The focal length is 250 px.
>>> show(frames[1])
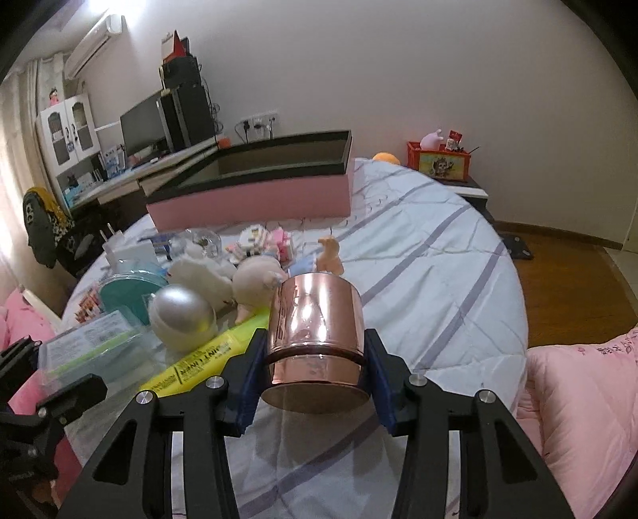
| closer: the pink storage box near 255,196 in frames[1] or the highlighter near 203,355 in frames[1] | The highlighter |
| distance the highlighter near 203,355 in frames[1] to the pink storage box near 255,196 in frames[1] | 18.0 centimeters |
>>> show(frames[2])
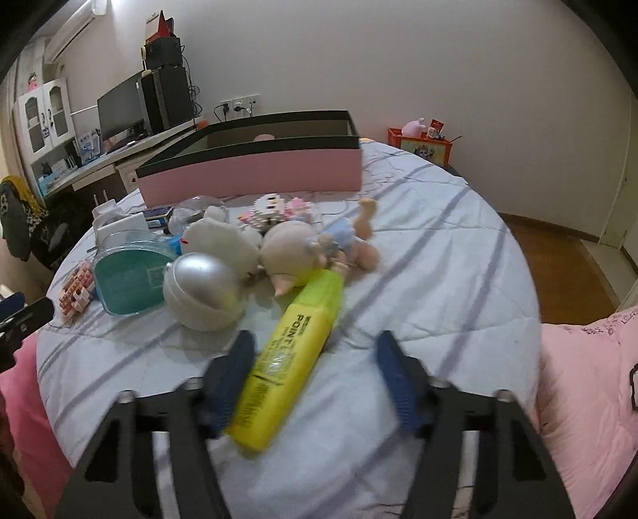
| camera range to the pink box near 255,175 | 23.6 centimeters |
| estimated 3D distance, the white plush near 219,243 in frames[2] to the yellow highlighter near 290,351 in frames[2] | 7.2 centimeters |
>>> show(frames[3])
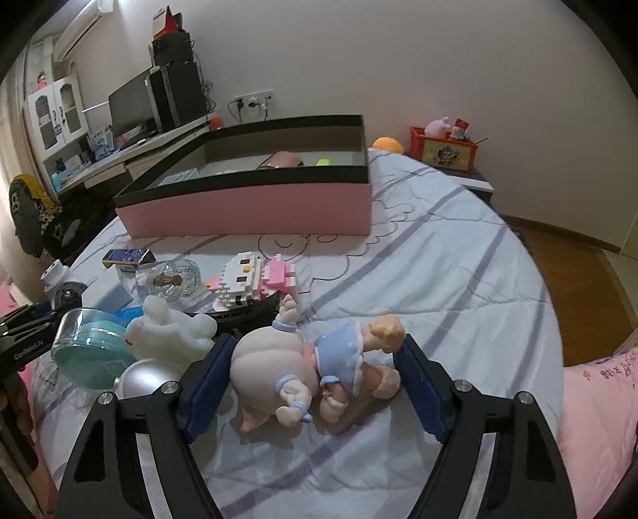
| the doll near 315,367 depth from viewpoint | 9.4 centimeters |
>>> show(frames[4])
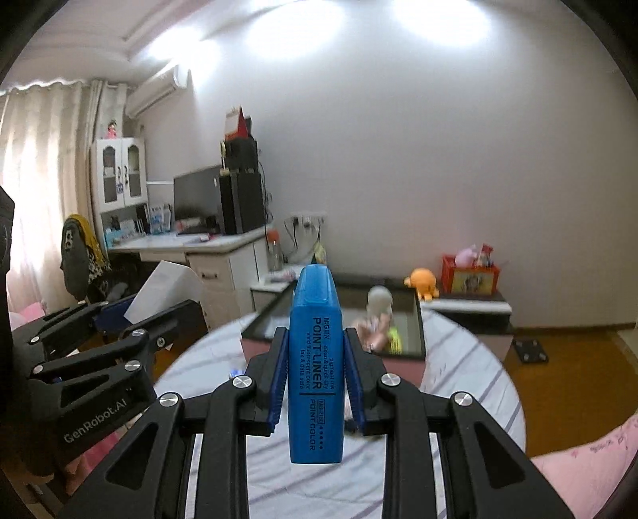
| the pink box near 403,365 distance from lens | 29.4 centimeters |
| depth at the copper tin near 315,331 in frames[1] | 8.4 centimeters |
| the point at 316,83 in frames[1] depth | 103.8 centimeters |
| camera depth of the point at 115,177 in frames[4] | 154.8 centimeters |
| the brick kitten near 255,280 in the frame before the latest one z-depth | 14.0 centimeters |
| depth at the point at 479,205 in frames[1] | 95.7 centimeters |
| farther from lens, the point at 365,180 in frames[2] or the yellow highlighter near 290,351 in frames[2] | The point at 365,180 in frames[2] |
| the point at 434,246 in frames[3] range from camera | 17.1 centimeters |
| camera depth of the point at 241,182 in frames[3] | 17.4 centimeters |
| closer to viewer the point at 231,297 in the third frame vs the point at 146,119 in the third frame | The point at 231,297 in the third frame |
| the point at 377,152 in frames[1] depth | 124.5 centimeters |
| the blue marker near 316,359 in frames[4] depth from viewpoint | 10.1 centimeters |
